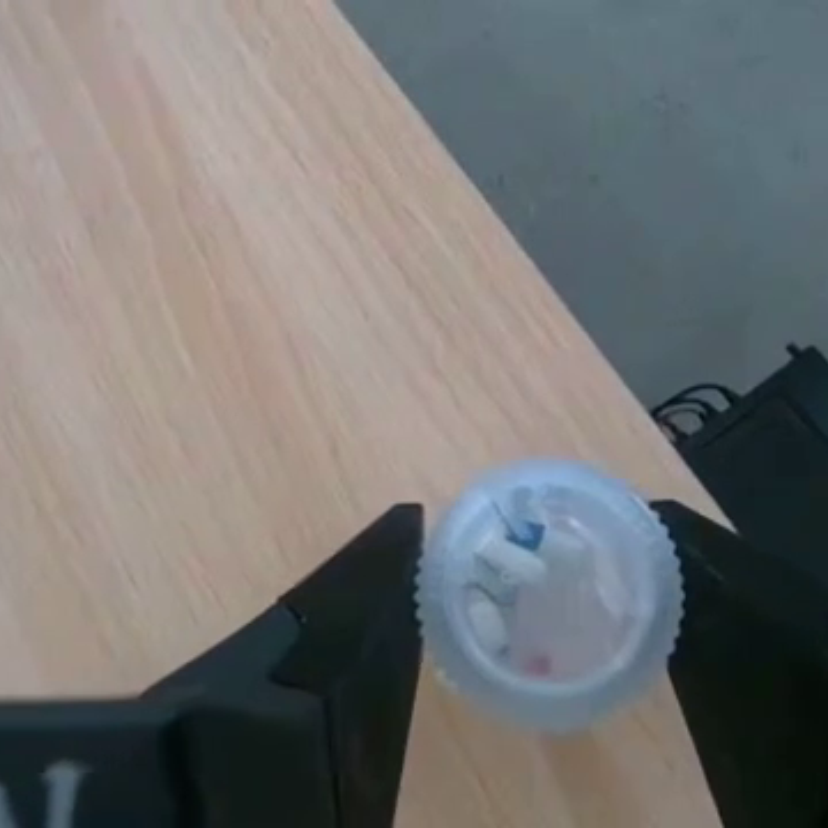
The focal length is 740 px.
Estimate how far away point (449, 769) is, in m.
0.146
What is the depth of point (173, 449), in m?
0.166
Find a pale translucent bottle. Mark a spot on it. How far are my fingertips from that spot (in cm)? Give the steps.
Where the fingertips would meet: pixel (549, 541), depth: about 10.9 cm
Pale translucent bottle: pixel (543, 592), depth: about 8.7 cm
Forward = object depth - fingertip depth = 8.7 - 10.9 = -2.2 cm
Right of the fingertips: about -0.3 cm
Down from the fingertips: about 0.2 cm
Distance = sqrt(forward^2 + right^2 + down^2) = sqrt((-2.2)^2 + (-0.3)^2 + 0.2^2) = 2.2 cm
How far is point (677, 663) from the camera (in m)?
0.095
